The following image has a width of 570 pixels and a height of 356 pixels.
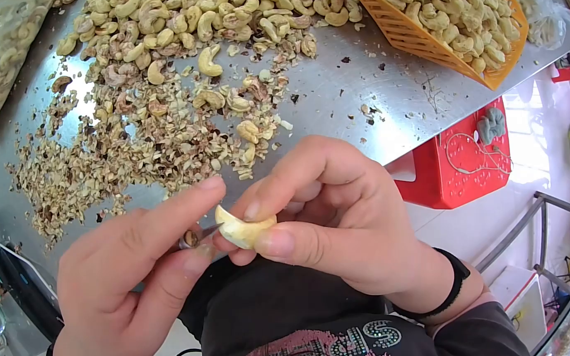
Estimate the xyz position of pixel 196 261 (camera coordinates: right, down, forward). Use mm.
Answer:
(-37, 34, 99)

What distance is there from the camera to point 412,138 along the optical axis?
0.215m

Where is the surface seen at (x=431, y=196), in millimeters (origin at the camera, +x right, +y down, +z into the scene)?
(319, 30, 490)

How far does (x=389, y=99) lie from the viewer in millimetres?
209

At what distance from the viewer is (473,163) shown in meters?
0.454

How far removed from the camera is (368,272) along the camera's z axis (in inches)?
4.21

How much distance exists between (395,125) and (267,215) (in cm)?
16.6

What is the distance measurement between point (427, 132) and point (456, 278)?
0.139m

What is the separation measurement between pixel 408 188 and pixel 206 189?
561mm

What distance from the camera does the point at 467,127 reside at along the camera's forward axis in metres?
0.436

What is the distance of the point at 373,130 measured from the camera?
0.211 m

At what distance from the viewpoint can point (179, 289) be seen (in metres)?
0.096

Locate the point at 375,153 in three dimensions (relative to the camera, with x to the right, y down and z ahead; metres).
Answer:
(0.080, -0.023, 0.215)

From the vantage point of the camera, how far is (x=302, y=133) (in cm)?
20.6

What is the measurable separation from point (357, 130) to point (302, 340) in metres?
0.195

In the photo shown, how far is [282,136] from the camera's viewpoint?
20.6 cm
